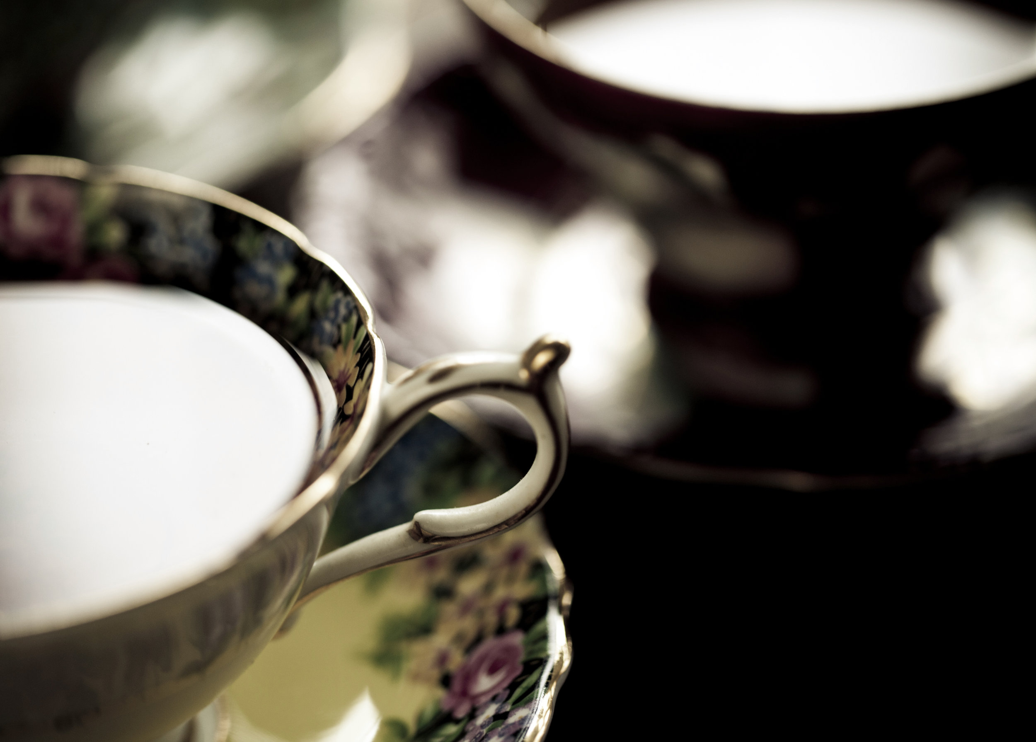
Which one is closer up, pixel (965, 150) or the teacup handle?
the teacup handle
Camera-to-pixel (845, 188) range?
27.2 cm
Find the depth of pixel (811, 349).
30.4 cm
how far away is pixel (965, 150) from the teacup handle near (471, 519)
12.2 cm
